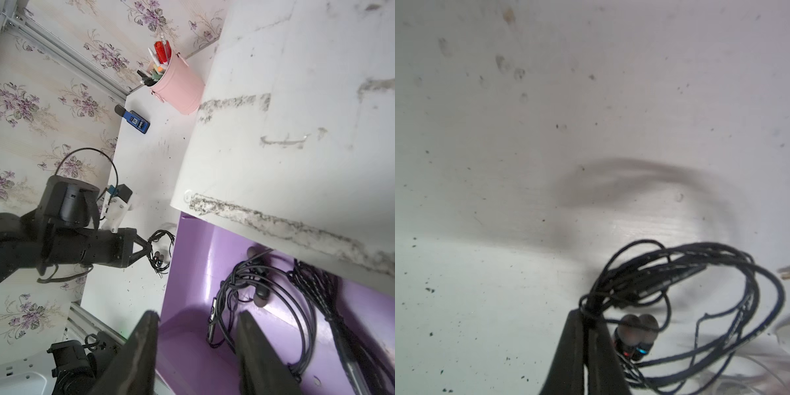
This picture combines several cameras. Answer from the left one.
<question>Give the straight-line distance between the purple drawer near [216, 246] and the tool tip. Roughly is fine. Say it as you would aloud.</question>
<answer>thirteen centimetres</answer>
